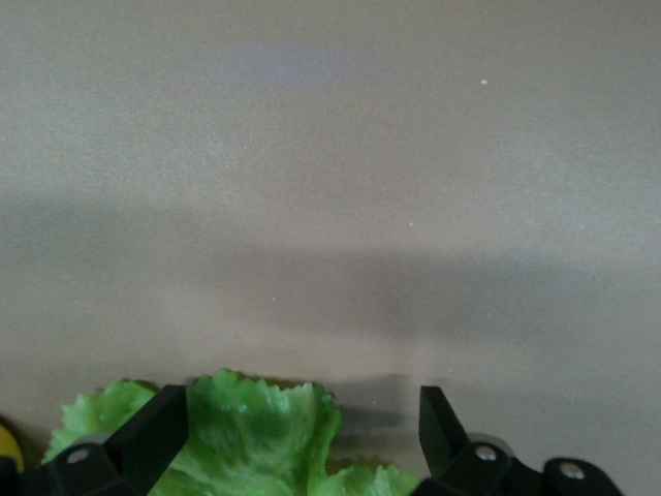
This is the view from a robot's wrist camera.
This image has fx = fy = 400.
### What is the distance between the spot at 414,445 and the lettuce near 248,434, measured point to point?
63 millimeters

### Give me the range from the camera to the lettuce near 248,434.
137 millimeters

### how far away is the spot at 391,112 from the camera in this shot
143 millimeters

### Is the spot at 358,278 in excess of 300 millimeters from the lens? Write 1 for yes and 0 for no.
0

